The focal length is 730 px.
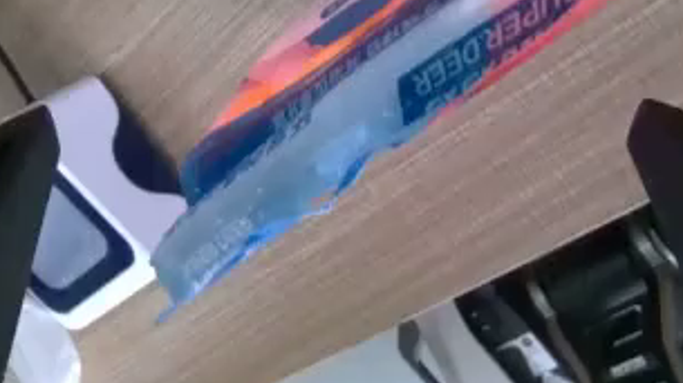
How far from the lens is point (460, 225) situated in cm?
34.2

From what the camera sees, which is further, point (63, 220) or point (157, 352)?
point (157, 352)

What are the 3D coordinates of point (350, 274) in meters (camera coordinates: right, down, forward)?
(0.003, 0.042, 0.376)

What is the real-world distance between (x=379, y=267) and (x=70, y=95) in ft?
0.579

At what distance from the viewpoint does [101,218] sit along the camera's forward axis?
346mm

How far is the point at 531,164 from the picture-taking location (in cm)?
31.7

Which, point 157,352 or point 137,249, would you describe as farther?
point 157,352

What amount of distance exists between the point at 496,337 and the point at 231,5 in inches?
37.28

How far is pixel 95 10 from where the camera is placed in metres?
0.378

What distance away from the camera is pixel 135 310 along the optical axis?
45.3 centimetres

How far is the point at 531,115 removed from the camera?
1.013 feet

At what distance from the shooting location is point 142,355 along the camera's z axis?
46.7cm

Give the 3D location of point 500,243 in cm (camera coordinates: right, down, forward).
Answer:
(7.0, 2.3, 33.7)

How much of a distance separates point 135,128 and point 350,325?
0.502 feet

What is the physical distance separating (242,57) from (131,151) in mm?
77

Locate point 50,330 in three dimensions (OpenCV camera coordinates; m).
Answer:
(-0.180, 0.085, 0.442)

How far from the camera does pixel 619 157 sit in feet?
0.994

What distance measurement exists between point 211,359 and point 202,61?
0.184 metres

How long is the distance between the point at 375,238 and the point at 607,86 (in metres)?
0.128

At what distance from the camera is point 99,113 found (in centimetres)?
36.7
